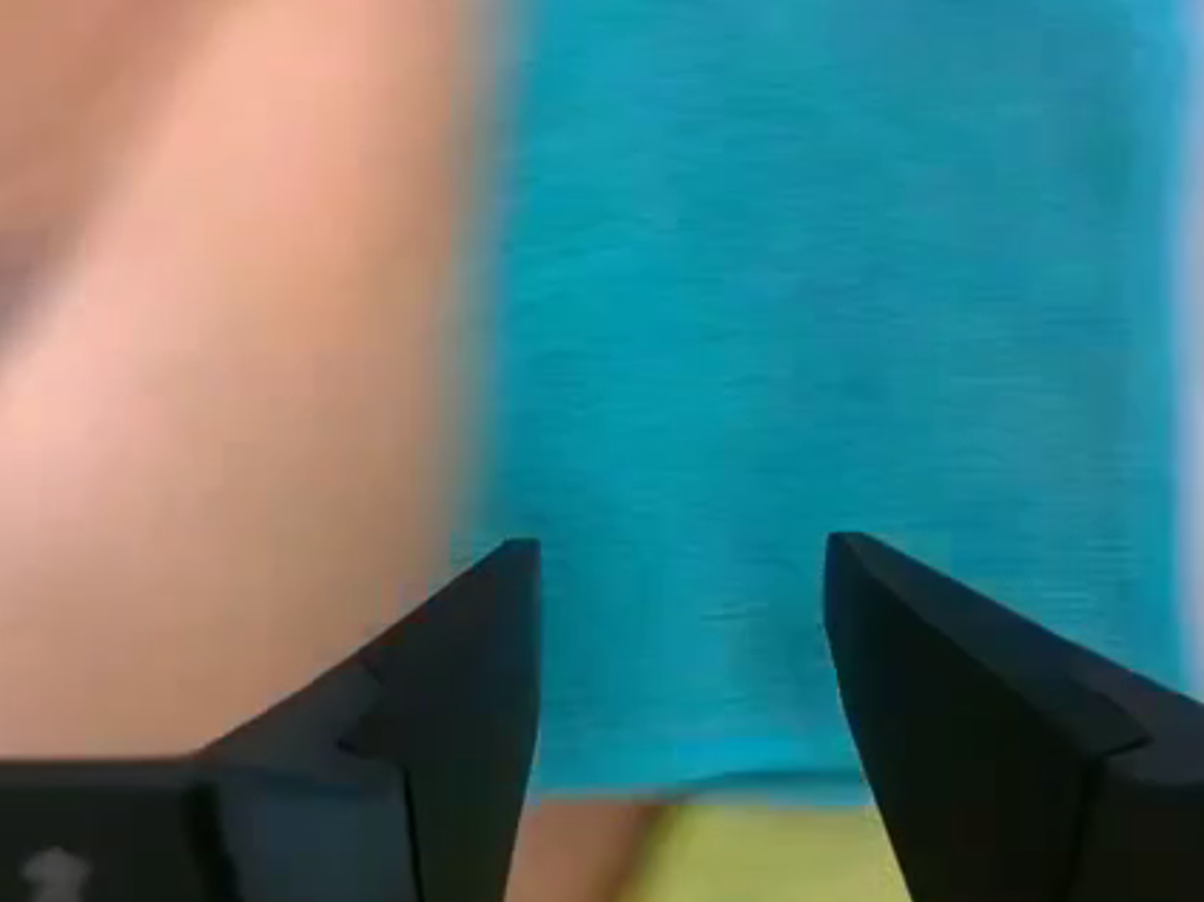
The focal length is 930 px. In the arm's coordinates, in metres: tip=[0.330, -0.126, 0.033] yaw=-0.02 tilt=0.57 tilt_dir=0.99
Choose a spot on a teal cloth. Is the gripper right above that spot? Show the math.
Teal cloth: pixel (829, 283)
Where the gripper would land: (582, 568)
Error right in the image ~ 0.045 m
Error up in the image ~ 0.050 m
Image right, in the arm's axes = (cos(yaw), sin(yaw)) = (cos(-0.02), sin(-0.02)) = (1.000, -0.020)
Image up, in the arm's axes = (-sin(yaw), cos(yaw)) = (0.020, 1.000)
Move = error right * image right + error up * image up = 0.045 * (1.000, -0.020) + 0.050 * (0.020, 1.000) = (0.046, 0.049) m
Goal = tip + move = (0.330, -0.126) + (0.046, 0.049) = (0.376, -0.077) m
Distance to move = sqrt(0.046**2 + 0.049**2) = 0.067 m
Lined up (within 0.02 m)? 0.067 >= 0.02, so no
